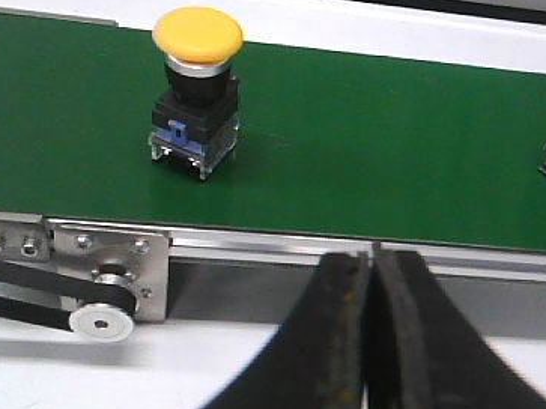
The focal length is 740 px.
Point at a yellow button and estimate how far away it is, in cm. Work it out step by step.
Location: (199, 35)
Edges: (152, 35), (242, 35)
Size in the image = 242 - 152 = 90 px
Physical size ~ 3.8 cm
Depth = focal length * physical size / size in the image = 740 * 3.8 / 90 = 31.2 cm
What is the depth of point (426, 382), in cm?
7.8
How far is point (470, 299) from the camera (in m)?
0.421
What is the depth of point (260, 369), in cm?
8.0
